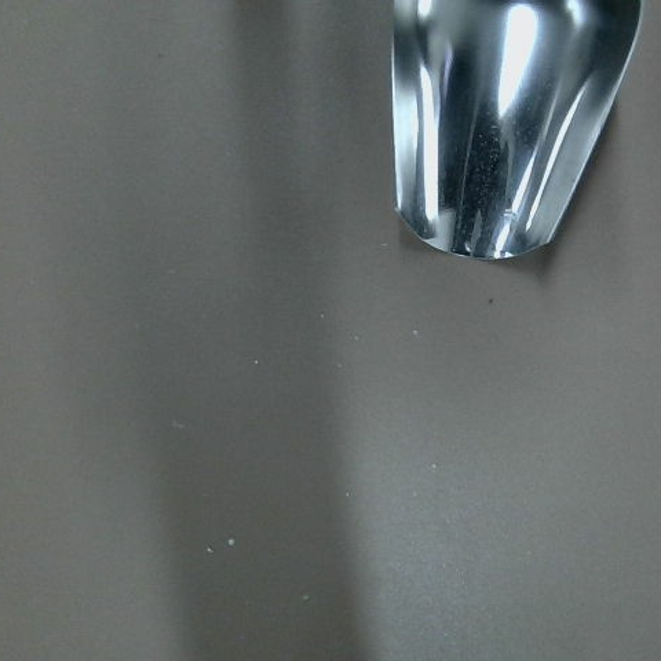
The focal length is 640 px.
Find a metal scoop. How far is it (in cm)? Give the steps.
Location: (507, 83)
Endpoints: (394, 129), (601, 129)
Apparent size = 601 - 394 = 207 px
Physical size: about 8.8 cm
Depth = focal length * physical size / apparent size = 640 * 8.8 / 207 = 27.2 cm
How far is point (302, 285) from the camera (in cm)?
29.5
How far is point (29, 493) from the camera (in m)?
0.30
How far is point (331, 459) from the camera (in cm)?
30.2
